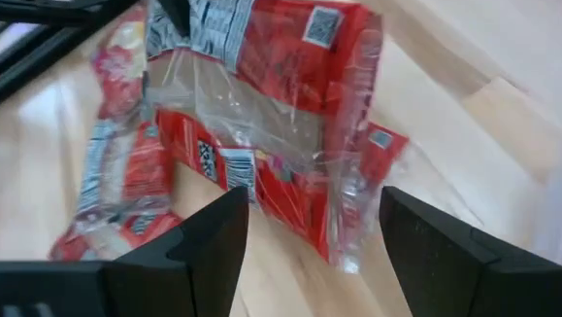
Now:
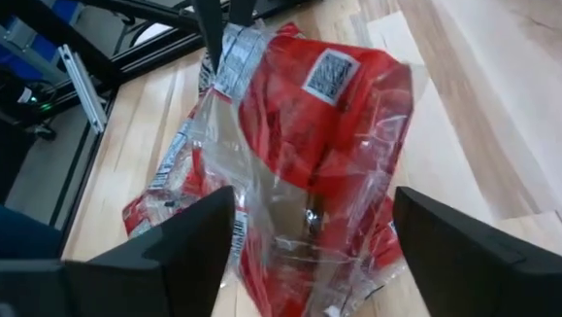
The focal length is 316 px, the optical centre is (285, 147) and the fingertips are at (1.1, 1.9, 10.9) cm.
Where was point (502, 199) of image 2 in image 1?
[458, 85]
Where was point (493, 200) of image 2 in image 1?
[451, 88]
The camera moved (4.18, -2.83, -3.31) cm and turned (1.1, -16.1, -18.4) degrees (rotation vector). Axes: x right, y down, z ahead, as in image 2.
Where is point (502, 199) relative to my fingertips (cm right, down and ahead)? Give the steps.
Match in image 1: (458, 85)
Lens distortion: small
Without the rotation = (458, 85) rotated by (-1.1, 16.1, 18.4) degrees = (611, 165)
Shift in x = 611 - 502 = 109 px
Pixels from centre = 611 - 285 = 326 px
Depth = (focal length · move right - pixels from centre · move ahead) / shift = (316 · 4.18 - 326 · (-3.31)) / 109 = (1320.88 - (-1079.06)) / 109 = 2399.94 / 109 = 22.0 cm
Right of the camera ≈ 15.3 cm
Down from the camera ≈ 3.7 cm
From the fingertips = (right, down, depth) - fingertips = (15.3, 3.7, 22.0) - (1.1, 1.9, 10.9) = (14.2, 1.8, 11.1) cm
Between the fingers? no
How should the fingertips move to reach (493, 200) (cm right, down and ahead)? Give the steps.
Match in image 1: (451, 88)
Lens distortion: small
Without the rotation = (451, 88) rotated by (-1.1, 16.1, 18.4) degrees = (599, 166)
Shift in x = 599 - 493 = 106 px
Pixels from centre = 599 - 285 = 314 px
Depth = (focal length · move right - pixels from centre · move ahead) / shift = (316 · 4.18 - 314 · (-3.31)) / 106 = (1320.88 - (-1039.34)) / 106 = 2360.22 / 106 = 22.3 cm
Right of the camera ≈ 14.9 cm
Down from the camera ≈ 3.8 cm
From the fingertips = (right, down, depth) - fingertips = (14.9, 3.8, 22.3) - (1.1, 1.9, 10.9) = (13.8, 1.9, 11.4) cm
Between the fingers? no
